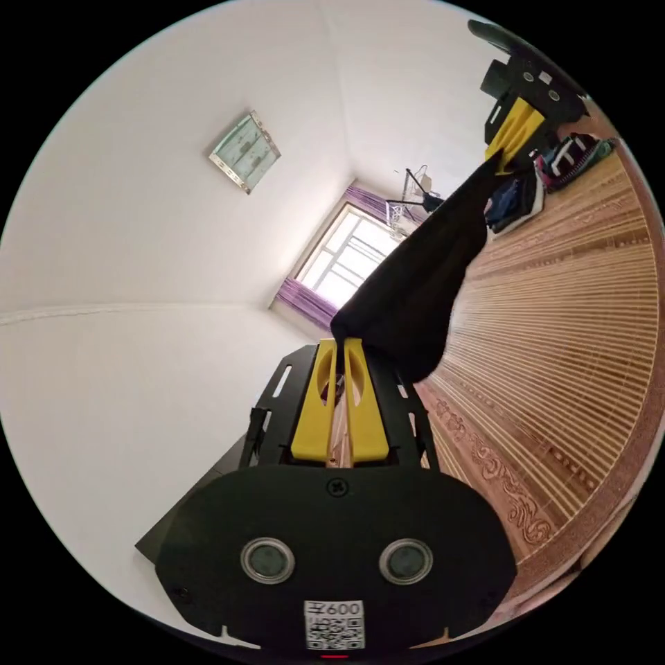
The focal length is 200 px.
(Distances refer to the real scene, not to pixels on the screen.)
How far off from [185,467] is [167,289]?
8.237 ft

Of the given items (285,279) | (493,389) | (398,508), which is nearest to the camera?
(398,508)

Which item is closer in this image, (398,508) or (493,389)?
(398,508)

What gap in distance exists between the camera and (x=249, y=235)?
10.055 feet

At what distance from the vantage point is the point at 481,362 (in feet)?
1.742

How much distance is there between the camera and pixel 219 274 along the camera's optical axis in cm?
304.7

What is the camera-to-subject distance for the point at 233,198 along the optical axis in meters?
2.254

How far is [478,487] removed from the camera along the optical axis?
0.277m

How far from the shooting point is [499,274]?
640 mm

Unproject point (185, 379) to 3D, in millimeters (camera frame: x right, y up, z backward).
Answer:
(-1563, -423, -1611)

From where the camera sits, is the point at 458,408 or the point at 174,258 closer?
the point at 458,408

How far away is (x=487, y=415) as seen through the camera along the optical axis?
0.394 meters

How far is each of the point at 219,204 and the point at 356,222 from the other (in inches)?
154.62

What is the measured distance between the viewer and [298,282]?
5126 millimetres

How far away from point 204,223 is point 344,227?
3.945 metres

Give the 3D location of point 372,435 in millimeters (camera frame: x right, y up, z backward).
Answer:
(13, -37, -68)

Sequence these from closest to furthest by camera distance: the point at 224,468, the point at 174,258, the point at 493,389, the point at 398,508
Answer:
the point at 398,508
the point at 493,389
the point at 224,468
the point at 174,258

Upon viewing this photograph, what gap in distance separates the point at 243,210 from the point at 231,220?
282 millimetres

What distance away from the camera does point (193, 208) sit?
1.805 metres

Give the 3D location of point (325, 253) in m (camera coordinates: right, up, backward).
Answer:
(-0.348, 2.394, -5.230)

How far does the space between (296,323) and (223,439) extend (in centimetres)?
409.4

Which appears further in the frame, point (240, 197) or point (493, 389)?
point (240, 197)

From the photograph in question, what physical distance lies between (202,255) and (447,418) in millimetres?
3470
